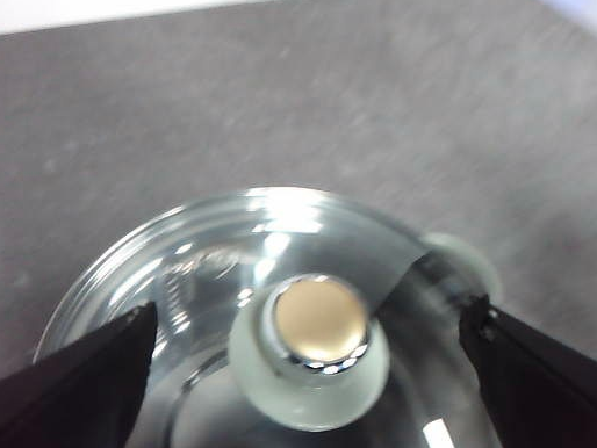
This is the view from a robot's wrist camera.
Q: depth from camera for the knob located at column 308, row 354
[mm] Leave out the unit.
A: 209
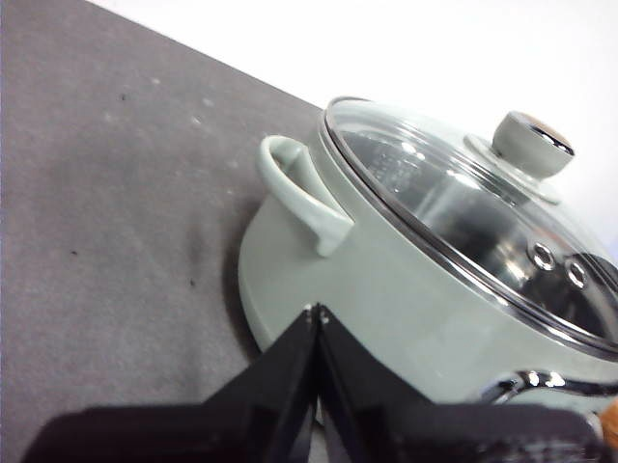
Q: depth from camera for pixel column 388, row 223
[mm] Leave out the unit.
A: 195
